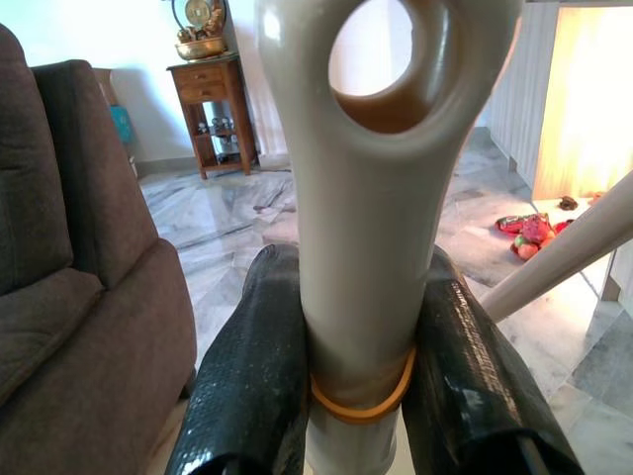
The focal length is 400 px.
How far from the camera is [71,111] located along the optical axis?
73.7cm

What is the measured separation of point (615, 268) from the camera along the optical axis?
1117mm

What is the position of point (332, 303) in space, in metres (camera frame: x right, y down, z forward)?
(0.002, 0.010, 0.062)

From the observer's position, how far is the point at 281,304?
6.8cm

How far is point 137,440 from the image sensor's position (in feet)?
2.59

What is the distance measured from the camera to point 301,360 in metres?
0.06

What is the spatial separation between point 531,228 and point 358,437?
1.47 metres

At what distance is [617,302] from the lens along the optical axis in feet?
3.79

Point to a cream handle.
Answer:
(371, 248)

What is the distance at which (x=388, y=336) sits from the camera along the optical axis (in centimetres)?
6.5

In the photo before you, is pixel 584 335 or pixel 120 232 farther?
pixel 584 335

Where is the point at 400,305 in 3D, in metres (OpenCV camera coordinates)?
(0.013, 0.011, 0.063)

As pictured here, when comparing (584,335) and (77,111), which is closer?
(77,111)

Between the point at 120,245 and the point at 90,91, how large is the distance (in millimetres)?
297

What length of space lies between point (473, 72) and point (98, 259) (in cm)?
81.3

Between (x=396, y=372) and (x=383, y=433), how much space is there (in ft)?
0.07

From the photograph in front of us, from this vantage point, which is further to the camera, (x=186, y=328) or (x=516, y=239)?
(x=516, y=239)

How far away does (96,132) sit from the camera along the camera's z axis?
759 mm
